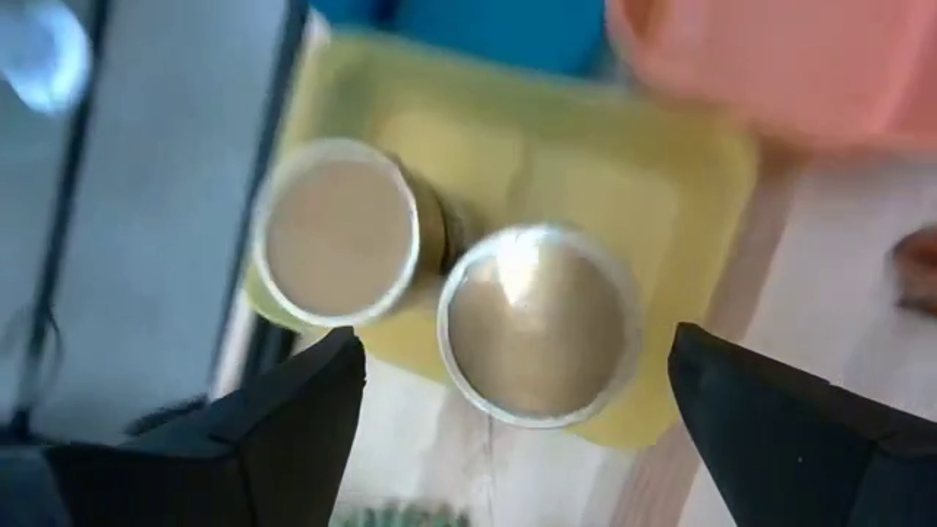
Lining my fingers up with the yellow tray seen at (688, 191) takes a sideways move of 10 cm to the right.
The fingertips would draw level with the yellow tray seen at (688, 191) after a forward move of 14 cm.
